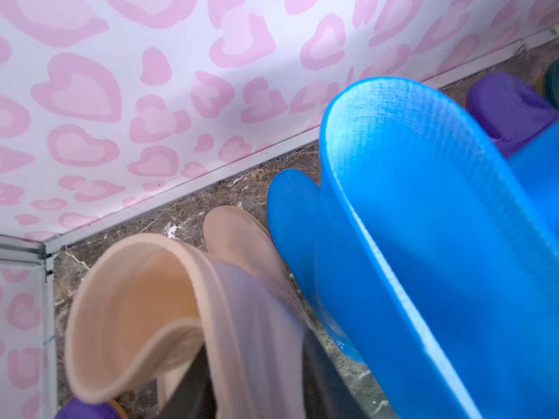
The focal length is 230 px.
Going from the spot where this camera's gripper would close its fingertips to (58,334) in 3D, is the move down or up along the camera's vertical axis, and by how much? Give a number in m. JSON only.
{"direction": "down", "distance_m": 0.131}

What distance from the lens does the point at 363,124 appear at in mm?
101

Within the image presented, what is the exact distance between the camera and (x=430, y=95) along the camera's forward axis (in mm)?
88

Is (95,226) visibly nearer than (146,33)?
No

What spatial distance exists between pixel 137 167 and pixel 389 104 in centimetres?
34.5

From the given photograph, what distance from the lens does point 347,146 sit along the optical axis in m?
0.11

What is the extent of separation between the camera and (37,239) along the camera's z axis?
38.5 cm

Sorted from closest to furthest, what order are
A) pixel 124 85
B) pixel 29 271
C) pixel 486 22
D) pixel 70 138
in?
1. pixel 124 85
2. pixel 70 138
3. pixel 486 22
4. pixel 29 271

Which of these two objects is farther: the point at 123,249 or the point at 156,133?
the point at 156,133

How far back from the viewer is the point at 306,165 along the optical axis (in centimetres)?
37.6

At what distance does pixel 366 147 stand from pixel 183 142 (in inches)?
11.16

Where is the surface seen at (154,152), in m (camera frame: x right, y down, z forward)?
(-0.177, -0.075, 0.318)

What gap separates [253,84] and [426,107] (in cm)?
24.0

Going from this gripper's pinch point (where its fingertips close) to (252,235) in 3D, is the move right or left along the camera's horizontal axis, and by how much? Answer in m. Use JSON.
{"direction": "left", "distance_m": 0.032}

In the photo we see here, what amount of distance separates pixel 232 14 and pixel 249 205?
0.22 m

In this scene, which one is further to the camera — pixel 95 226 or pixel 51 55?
pixel 95 226

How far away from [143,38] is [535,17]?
562mm

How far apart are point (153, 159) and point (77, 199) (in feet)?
0.46

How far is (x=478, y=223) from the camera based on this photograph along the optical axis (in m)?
0.09

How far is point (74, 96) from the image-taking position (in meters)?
0.21

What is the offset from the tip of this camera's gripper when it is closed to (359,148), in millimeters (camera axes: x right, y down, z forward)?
(44, -76, 15)

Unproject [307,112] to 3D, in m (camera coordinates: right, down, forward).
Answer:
(0.042, -0.142, 0.373)

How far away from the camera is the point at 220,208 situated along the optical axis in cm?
35.0

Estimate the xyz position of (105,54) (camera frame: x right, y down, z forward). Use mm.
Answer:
(-154, -129, 195)

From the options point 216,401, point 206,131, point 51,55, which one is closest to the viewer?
point 216,401

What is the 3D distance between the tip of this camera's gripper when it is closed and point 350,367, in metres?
0.26

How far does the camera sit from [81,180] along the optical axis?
306 millimetres
